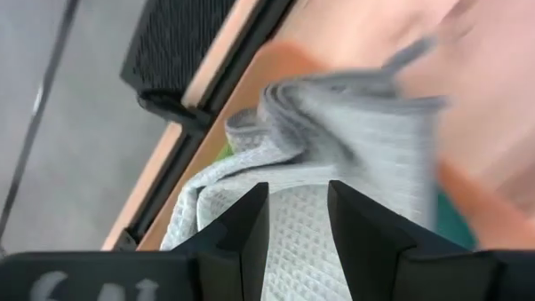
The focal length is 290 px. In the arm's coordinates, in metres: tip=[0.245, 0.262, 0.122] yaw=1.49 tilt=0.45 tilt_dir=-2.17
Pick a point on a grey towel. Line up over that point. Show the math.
Grey towel: pixel (339, 150)
Where the gripper would land: (327, 165)
Error right in the image ≈ 0.007 m
Error up in the image ≈ 0.010 m
Image right, in the arm's axes = (cos(yaw), sin(yaw)) = (cos(1.49), sin(1.49)) = (0.081, 0.997)
Image up, in the arm's axes = (-sin(yaw), cos(yaw)) = (-0.997, 0.081)
Move = error right * image right + error up * image up = 0.007 * (0.081, 0.997) + 0.010 * (-0.997, 0.081) = (-0.009, 0.008) m
Target = tip + move = (0.245, 0.262) + (-0.009, 0.008) = (0.236, 0.270) m
Distance to move = sqrt((-0.009)^2 + 0.008^2) = 0.012 m
Already lined up (within 0.02 m)? 0.012 < 0.02, so yes
